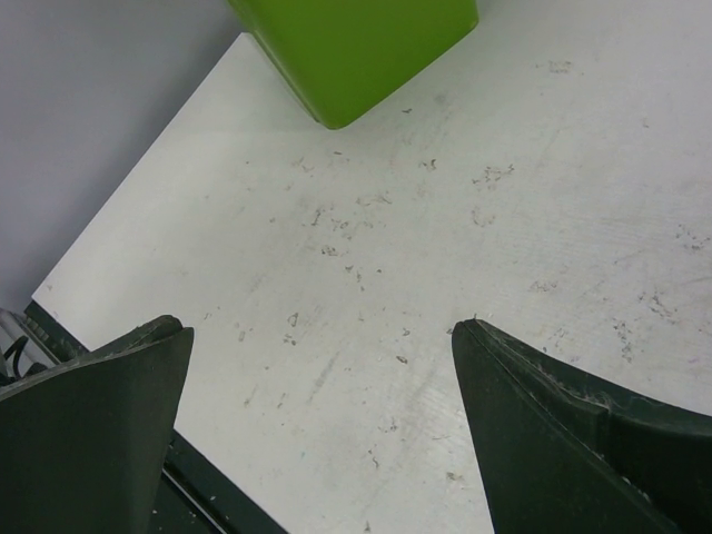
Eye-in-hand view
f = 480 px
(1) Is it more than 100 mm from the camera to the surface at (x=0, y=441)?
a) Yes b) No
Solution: b)
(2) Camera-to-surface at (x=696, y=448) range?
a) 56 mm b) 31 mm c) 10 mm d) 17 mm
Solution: a)
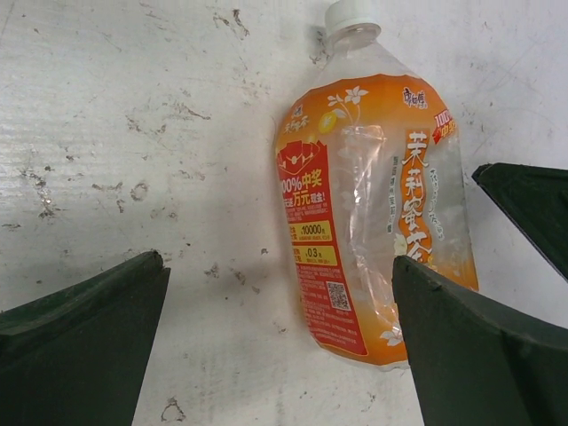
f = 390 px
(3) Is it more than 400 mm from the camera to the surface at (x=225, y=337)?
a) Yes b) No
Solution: b)
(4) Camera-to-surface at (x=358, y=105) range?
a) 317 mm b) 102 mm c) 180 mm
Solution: c)
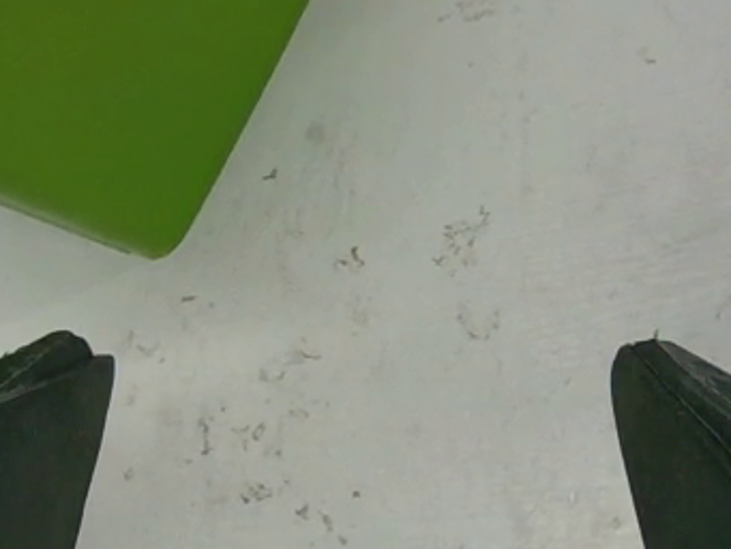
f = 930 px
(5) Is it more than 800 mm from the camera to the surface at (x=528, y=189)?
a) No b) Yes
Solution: a)
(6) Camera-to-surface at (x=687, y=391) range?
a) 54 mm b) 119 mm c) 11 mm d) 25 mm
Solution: b)
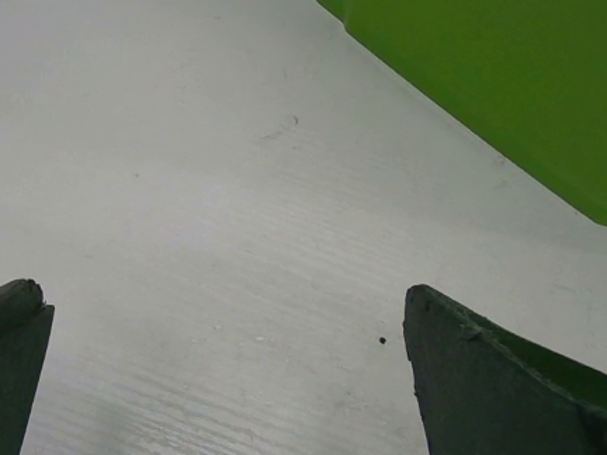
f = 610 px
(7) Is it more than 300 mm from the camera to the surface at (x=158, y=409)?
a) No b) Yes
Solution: a)
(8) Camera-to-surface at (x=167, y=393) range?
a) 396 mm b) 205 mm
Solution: b)
